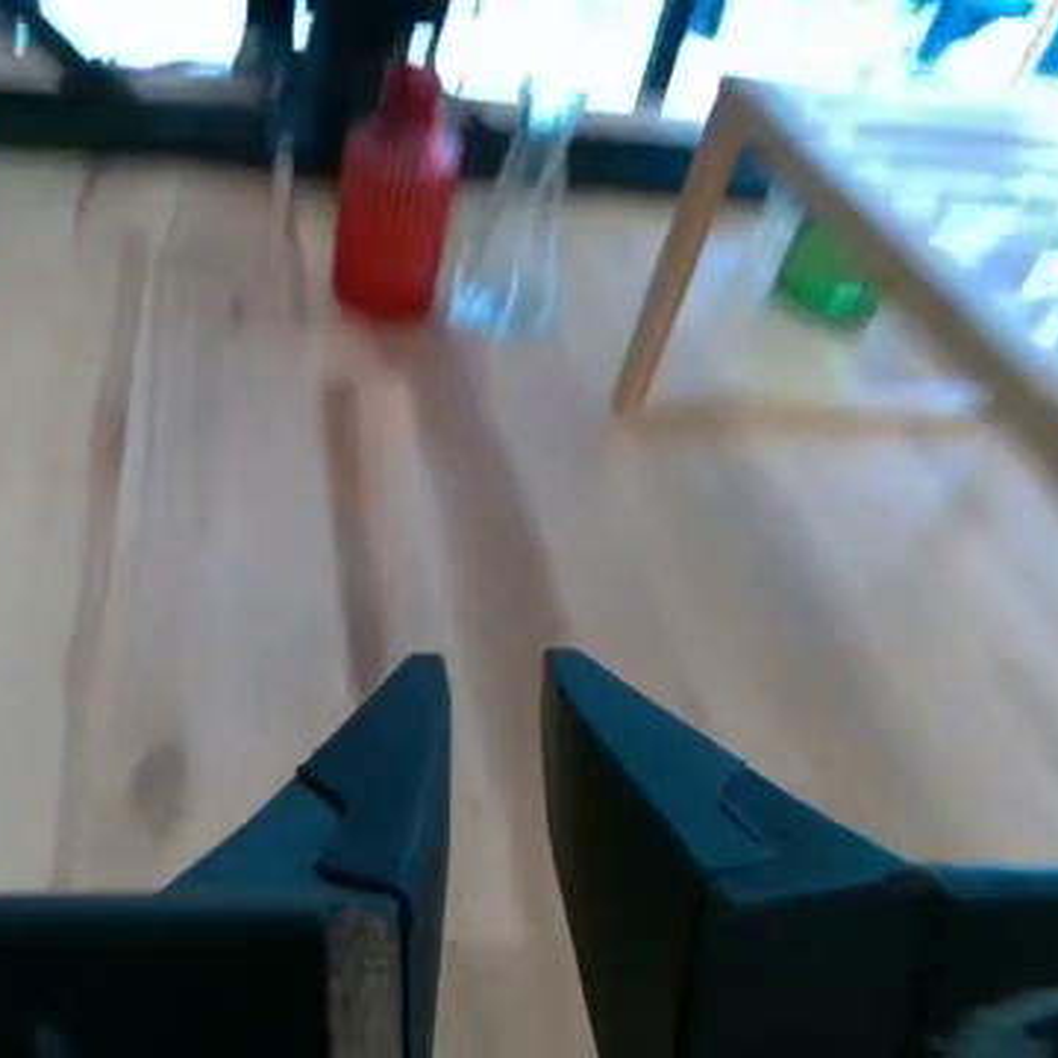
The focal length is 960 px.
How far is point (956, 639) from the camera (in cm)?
40.3
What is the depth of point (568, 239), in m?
0.62
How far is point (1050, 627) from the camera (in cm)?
41.6
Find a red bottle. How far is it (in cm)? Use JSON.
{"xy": [404, 145], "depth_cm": 46.2}
